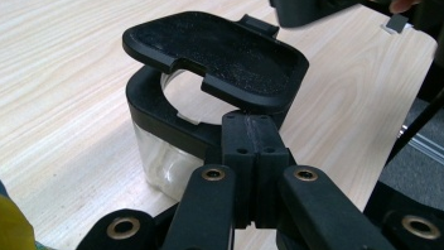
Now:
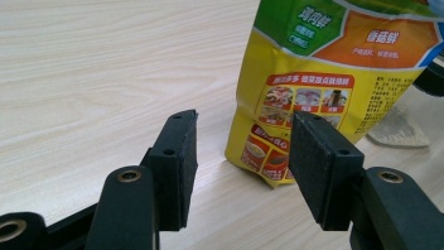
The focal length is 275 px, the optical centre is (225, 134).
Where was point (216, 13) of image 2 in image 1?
out of view
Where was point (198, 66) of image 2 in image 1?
out of view
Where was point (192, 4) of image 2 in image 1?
out of view
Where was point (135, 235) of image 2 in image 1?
on the gripper
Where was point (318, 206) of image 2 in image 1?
on the gripper
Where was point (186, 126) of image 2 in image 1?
on the gripper
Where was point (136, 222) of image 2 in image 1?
on the gripper
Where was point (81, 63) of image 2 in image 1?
out of view
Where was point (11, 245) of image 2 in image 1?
on the gripper
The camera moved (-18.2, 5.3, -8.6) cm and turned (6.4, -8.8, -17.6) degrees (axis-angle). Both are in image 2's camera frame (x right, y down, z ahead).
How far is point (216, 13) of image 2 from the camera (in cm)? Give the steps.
Same point in image 1: out of view, so can't triangulate
Estimated depth ≈ 36.2 cm
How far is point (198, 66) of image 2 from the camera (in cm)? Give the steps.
Same point in image 1: out of view, so can't triangulate
Estimated depth ≈ 28.1 cm
